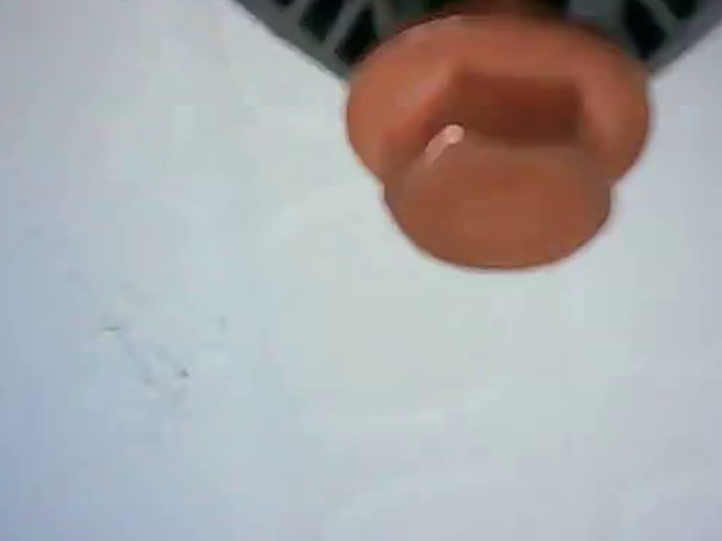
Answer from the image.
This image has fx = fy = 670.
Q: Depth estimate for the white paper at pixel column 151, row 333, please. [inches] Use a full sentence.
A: Looking through the camera, the white paper at pixel column 151, row 333 is about 10.8 inches away.
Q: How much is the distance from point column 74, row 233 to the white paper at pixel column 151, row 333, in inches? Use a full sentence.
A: Point column 74, row 233 and the white paper at pixel column 151, row 333 sit about 2.0 inches from each other.
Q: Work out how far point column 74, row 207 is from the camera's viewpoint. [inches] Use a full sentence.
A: From the viewpoint of this photo, point column 74, row 207 is 10.3 inches away.
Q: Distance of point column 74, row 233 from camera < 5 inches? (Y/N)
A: N
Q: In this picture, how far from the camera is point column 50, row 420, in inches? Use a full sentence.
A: The distance between the lens and point column 50, row 420 is 10.4 inches.
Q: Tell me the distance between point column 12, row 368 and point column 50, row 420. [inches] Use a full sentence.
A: Point column 50, row 420 lies at a distance from point column 12, row 368 of about 1.0 inches.
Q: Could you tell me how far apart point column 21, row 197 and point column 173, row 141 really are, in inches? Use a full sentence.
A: The direct distance between point column 21, row 197 and point column 173, row 141 works out to 2.5 inches.
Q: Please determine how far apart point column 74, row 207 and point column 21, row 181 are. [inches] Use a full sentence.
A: distance from point column 74, row 207 to point column 21, row 181 is roughly 0.9 inches
